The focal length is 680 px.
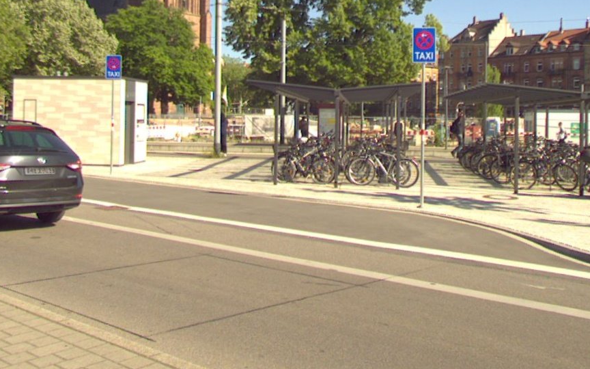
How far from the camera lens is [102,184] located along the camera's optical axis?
1695 cm

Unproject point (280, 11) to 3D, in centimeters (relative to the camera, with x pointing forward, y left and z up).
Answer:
(6141, 133, 1536)

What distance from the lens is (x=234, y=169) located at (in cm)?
2290

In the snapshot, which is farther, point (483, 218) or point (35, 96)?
point (35, 96)

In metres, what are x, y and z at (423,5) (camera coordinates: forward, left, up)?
(59.40, -11.42, 15.44)

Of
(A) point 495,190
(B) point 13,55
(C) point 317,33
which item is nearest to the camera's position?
(A) point 495,190

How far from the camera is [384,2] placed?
57.6 meters

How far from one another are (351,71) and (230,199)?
4649 cm

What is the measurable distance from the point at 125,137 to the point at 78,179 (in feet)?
47.1

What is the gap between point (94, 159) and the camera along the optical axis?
22.1 meters

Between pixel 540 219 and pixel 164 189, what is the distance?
8.17 m

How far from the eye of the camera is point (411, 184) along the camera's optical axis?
17.5 m

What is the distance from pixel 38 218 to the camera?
10.3m

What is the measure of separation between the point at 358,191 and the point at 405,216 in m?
5.02

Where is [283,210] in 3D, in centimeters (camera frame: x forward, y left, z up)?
(1221, 22, -44)

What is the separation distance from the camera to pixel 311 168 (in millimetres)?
17447

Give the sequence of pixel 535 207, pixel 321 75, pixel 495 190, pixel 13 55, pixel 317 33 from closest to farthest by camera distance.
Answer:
pixel 535 207, pixel 495 190, pixel 317 33, pixel 321 75, pixel 13 55

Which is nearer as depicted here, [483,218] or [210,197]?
[483,218]

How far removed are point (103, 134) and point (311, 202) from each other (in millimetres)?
11003

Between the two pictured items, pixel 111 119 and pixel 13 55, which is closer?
pixel 111 119

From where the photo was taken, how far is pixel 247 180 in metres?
18.8

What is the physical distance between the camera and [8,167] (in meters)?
8.71

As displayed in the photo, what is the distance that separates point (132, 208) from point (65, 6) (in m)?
65.4
